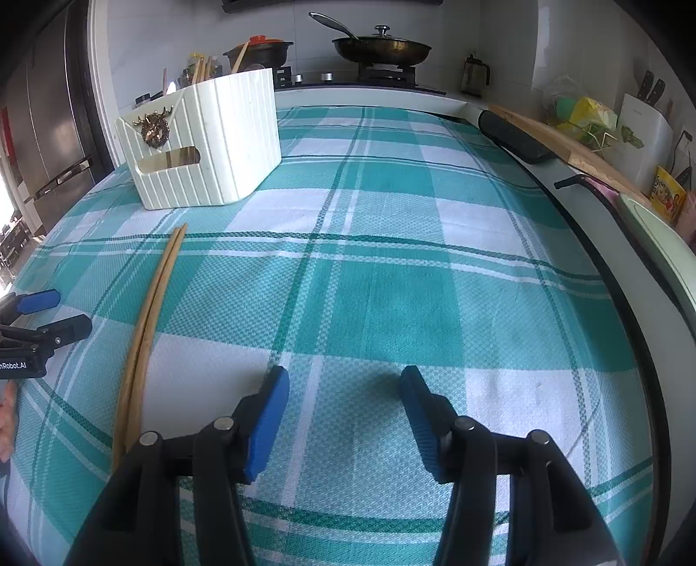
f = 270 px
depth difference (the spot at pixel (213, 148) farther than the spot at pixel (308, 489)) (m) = 0.094
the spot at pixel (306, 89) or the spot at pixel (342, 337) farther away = spot at pixel (306, 89)
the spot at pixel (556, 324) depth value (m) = 0.140
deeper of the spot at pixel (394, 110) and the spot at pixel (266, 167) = spot at pixel (394, 110)
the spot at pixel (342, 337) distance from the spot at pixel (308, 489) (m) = 0.078
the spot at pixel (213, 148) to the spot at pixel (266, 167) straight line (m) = 0.082
